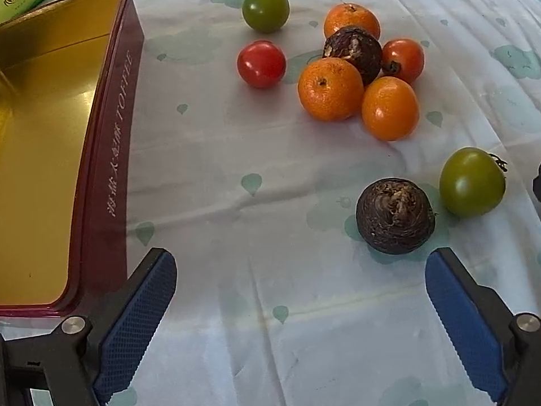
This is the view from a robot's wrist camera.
In reality, the red tomato at (262, 59) is 3.0 cm wide.
